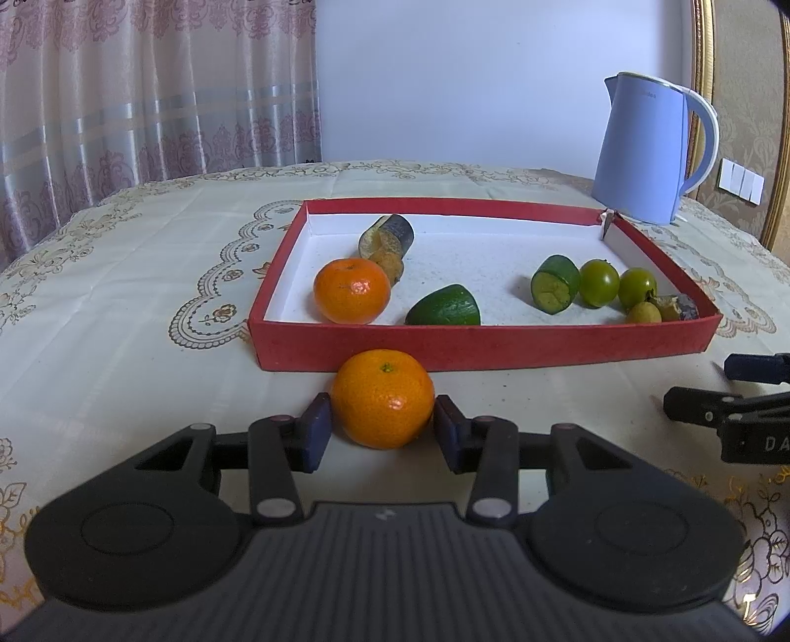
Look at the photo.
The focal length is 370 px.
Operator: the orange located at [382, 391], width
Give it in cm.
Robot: 3.8
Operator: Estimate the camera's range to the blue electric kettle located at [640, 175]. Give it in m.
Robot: 0.419
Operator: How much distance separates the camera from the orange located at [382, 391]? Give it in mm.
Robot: 131
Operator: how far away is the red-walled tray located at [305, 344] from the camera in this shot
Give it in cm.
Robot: 17.5
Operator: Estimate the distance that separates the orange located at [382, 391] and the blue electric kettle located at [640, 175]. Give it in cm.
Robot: 52.7
